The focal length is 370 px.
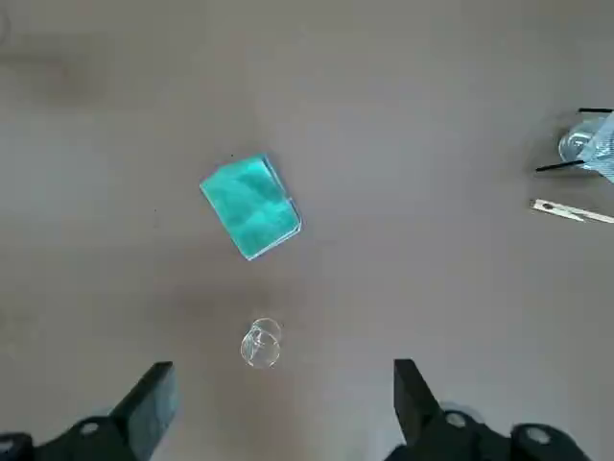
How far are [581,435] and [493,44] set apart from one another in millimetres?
693

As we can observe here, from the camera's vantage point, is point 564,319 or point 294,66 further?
point 564,319

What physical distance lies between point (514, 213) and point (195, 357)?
59.3cm

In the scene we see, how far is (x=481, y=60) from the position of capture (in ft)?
1.926

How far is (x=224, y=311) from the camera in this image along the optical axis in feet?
2.064

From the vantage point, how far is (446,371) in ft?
2.119

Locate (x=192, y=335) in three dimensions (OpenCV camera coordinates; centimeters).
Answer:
(-19.8, 17.7, 63.4)

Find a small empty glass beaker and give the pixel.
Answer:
(260, 342)

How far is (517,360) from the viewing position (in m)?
0.645

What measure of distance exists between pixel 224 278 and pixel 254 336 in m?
0.113

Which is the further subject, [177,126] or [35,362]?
[35,362]

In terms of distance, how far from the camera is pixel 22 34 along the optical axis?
0.577 meters

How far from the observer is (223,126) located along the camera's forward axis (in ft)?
1.953

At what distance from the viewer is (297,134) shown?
0.598 metres

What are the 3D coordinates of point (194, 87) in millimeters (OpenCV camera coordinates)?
(-181, -229, 588)

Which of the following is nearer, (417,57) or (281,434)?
(417,57)

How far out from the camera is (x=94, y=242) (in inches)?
24.19

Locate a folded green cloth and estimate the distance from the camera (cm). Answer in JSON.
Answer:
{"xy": [250, 206], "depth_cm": 59.5}

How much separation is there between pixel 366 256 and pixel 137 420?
53.4 cm
